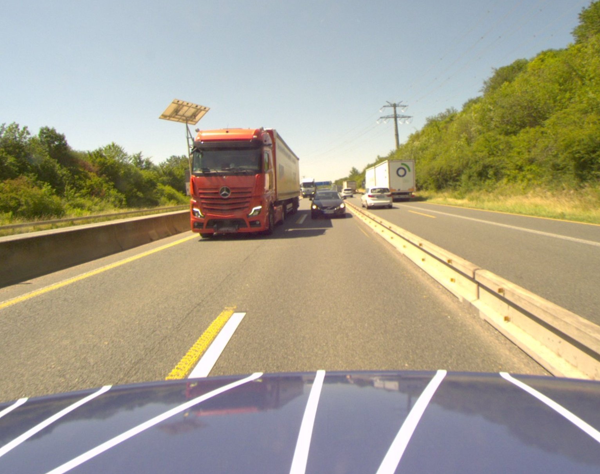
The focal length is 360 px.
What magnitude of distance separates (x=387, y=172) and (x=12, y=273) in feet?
98.8

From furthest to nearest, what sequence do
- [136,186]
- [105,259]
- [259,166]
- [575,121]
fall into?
[136,186] > [575,121] > [259,166] > [105,259]

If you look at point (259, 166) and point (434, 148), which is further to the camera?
point (434, 148)

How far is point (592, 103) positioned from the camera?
15262mm

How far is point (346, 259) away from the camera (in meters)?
8.42

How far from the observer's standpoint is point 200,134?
38.7 feet

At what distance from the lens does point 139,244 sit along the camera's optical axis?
1183cm

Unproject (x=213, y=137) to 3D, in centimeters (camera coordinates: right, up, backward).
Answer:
(-280, 324, -1148)

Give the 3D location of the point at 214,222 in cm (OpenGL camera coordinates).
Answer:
(-268, 50, -1155)

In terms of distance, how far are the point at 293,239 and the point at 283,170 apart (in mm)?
5161

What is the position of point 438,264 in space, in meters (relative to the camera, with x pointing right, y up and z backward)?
(2.12, -0.40, -5.43)

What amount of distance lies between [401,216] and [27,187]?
117ft

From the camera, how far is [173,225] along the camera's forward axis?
14.7 m

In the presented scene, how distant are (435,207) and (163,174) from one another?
190 ft

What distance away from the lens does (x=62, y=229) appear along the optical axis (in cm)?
3173

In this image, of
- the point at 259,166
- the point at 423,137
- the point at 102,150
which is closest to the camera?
the point at 259,166

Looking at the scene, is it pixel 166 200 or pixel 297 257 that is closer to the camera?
pixel 297 257

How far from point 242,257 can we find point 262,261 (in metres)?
0.89

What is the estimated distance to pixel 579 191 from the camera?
16225 millimetres

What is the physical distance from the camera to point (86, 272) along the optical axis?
27.6 feet

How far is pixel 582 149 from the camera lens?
1575cm

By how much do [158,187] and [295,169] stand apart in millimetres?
47546
